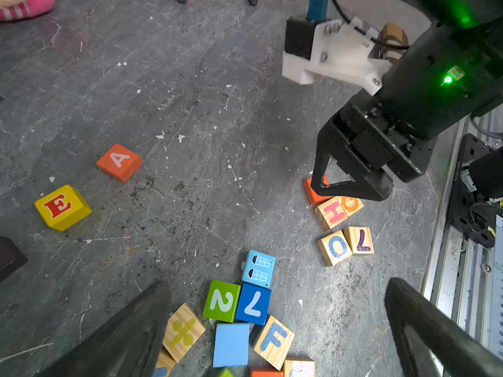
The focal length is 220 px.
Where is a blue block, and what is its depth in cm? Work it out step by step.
Location: (231, 336)
Edge pixels: (214, 344), (248, 346)
Span in the image = sqrt((248 - 214)^2 + (346 - 344)^2) = 34 px
Actual span: about 2.9 cm
Distance = focal length * actual span / span in the image = 220 * 2.9 / 34 = 18.8 cm
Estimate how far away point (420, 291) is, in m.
0.275
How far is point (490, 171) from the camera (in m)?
0.326
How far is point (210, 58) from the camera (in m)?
0.362
